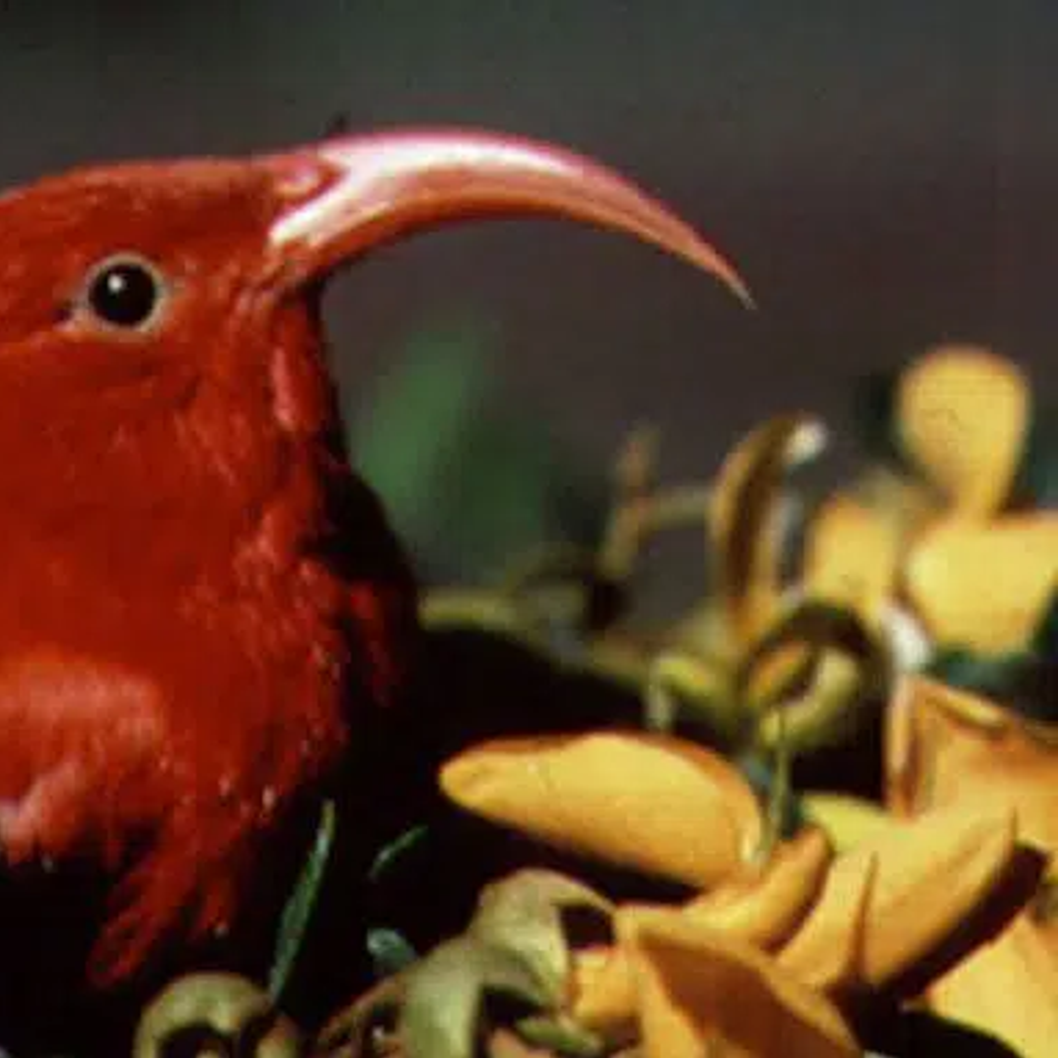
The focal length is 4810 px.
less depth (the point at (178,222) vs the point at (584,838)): The point at (584,838).
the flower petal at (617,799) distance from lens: 11.2 inches.
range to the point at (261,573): 13.1 inches.
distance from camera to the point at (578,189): 13.0 inches.
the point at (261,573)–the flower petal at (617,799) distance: 2.1 inches.
